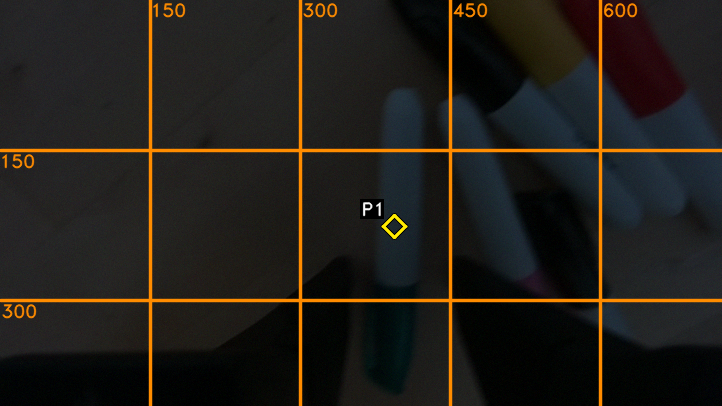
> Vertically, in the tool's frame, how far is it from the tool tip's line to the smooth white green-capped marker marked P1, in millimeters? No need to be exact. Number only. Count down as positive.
-20
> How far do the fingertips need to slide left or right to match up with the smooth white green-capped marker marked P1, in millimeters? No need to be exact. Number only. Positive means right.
-3
